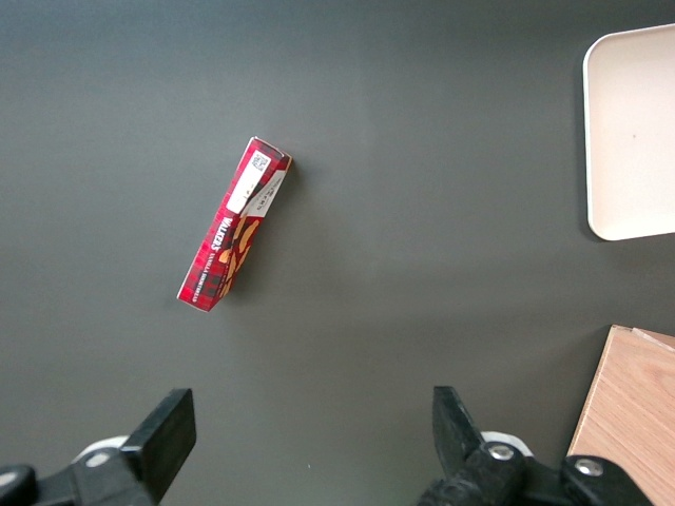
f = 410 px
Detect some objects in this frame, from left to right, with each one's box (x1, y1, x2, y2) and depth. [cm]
- red cookie box: [177, 137, 292, 311]; 44.0 cm
- white plastic tray: [583, 24, 675, 240]; 52.0 cm

